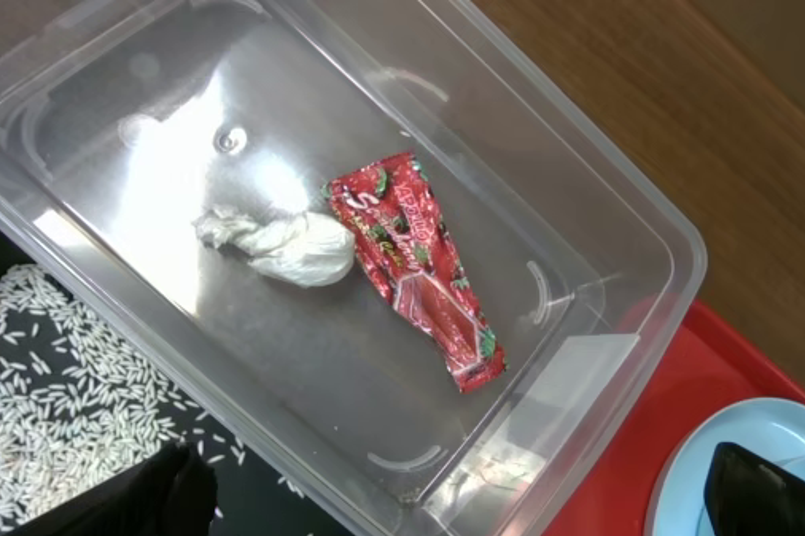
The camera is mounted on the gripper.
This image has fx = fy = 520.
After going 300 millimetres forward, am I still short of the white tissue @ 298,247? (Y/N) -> N
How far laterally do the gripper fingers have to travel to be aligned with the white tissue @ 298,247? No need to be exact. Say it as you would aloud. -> Left by seventy-seven millimetres
